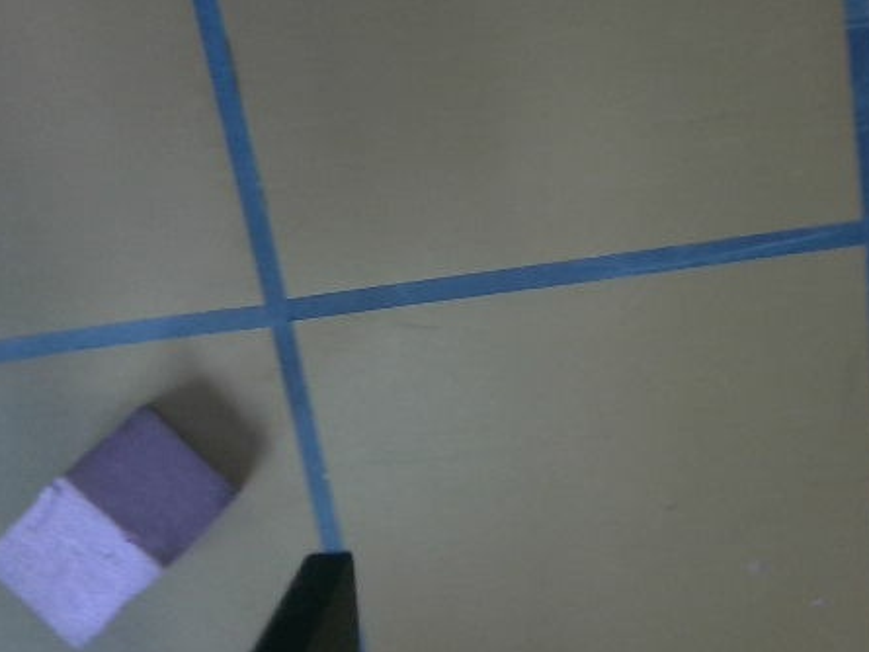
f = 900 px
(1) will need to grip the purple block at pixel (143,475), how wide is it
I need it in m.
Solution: 0.055 meters
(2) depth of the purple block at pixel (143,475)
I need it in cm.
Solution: 37.1 centimeters
